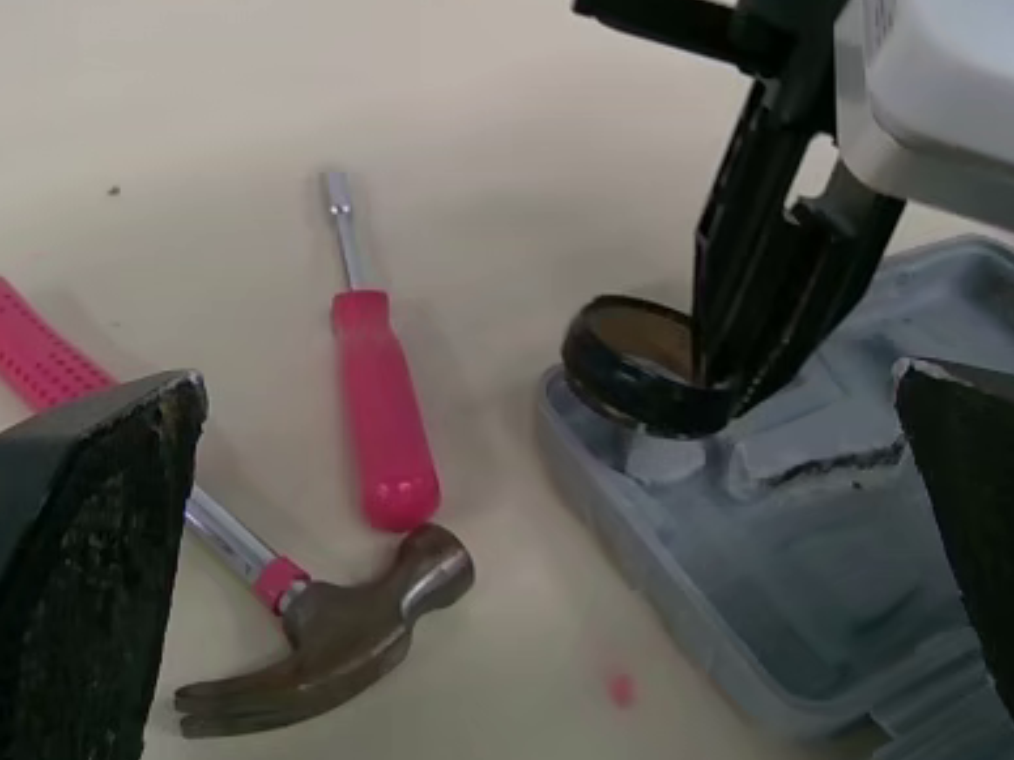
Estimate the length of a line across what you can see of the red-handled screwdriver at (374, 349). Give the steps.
True size ≈ 1.8 cm
Endpoints: (336, 359), (400, 344)
Size in the image = √((400 - 336)² + (359 - 344)²) = 66 px
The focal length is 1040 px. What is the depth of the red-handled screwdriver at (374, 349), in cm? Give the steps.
Depth = focal length × true size / size in the image = 1040 × 1.8 / 66 = 28.4 cm
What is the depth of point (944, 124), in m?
0.128
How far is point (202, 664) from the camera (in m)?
0.227
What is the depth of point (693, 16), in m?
0.226
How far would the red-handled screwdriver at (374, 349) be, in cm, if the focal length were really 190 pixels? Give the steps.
Depth = focal length × true size / size in the image = 190 × 1.8 / 66 = 5.2 cm
